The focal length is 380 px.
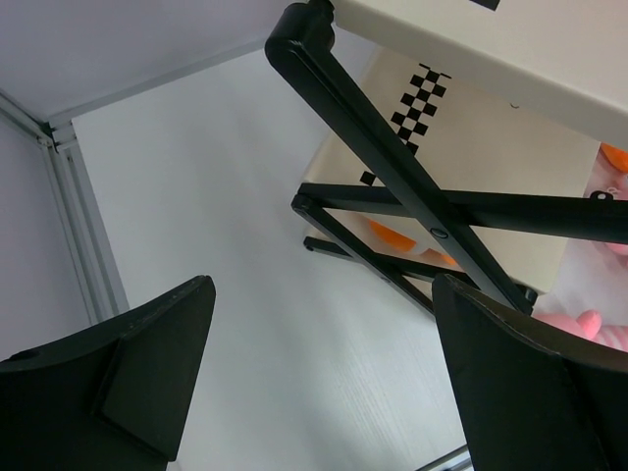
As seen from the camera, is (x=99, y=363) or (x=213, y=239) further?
(x=213, y=239)

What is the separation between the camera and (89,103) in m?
0.65

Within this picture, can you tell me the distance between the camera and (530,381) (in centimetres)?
7.8

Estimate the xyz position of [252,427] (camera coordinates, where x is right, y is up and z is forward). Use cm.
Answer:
(-9.0, -25.9, 51.6)

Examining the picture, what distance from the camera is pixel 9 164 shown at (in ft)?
1.83

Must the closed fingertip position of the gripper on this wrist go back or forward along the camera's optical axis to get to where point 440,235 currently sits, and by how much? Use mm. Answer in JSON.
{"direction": "forward", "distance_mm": 106}

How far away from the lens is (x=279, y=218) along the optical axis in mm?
592

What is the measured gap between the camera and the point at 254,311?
55.6 centimetres

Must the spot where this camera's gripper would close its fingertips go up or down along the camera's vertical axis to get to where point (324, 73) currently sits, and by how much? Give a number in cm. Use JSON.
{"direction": "up", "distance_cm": 9.1}

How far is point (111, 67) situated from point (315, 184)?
1.591 ft

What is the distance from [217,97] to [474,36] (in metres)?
0.56

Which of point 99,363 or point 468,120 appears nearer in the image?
point 99,363

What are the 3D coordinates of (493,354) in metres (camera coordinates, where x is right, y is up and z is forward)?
(0.044, -0.030, 0.095)

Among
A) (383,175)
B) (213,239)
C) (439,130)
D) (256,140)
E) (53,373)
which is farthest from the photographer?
(256,140)

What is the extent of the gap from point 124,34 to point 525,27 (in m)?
0.61

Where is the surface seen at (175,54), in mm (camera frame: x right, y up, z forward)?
(-245, 309, 647)

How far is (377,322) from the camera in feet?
1.81

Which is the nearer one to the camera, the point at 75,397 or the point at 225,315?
the point at 75,397

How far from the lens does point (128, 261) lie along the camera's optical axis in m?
0.58

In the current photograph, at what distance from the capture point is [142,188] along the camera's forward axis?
0.61 meters

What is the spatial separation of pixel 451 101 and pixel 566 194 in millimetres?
142

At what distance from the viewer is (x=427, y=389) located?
0.53 m

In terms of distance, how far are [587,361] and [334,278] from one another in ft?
1.66

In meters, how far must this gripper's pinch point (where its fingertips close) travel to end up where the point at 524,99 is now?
0.12

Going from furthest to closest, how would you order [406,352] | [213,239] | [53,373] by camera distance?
[213,239] > [406,352] > [53,373]

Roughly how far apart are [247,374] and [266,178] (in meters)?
0.30

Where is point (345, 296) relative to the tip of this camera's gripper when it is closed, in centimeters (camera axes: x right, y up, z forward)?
(3.8, -7.0, 41.3)
